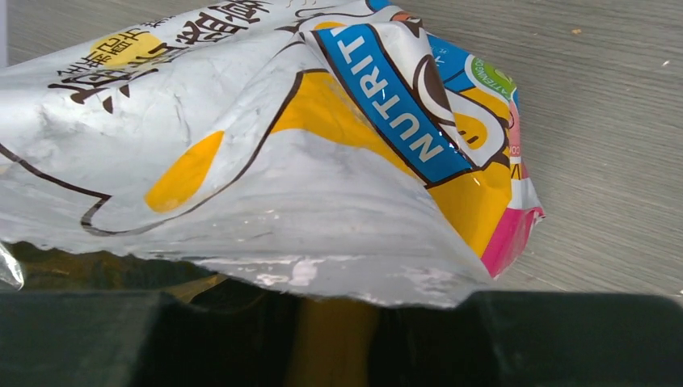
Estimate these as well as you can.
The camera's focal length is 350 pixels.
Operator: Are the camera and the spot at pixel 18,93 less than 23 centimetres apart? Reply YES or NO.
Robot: YES
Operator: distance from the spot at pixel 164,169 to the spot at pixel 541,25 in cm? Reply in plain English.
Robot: As the crow flies, the spot at pixel 164,169 to the spot at pixel 541,25 is 27.7 centimetres.
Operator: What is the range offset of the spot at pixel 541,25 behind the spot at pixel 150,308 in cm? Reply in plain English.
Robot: The offset in depth of the spot at pixel 541,25 relative to the spot at pixel 150,308 is 21.4 centimetres.
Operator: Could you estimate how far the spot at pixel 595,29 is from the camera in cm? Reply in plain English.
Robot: The camera is separated from the spot at pixel 595,29 by 24.1 centimetres.
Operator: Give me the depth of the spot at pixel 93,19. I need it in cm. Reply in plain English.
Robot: From the viewpoint of this photo, the spot at pixel 93,19 is 41.7 centimetres away.
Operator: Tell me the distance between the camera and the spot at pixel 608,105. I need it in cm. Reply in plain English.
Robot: The camera is separated from the spot at pixel 608,105 by 24.6 centimetres.
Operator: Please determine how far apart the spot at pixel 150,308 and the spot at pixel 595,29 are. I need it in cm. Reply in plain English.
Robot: The segment joining the spot at pixel 150,308 and the spot at pixel 595,29 has a length of 31.1 centimetres.
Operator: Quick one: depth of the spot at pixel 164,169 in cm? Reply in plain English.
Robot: The range from the camera to the spot at pixel 164,169 is 9.0 centimetres.
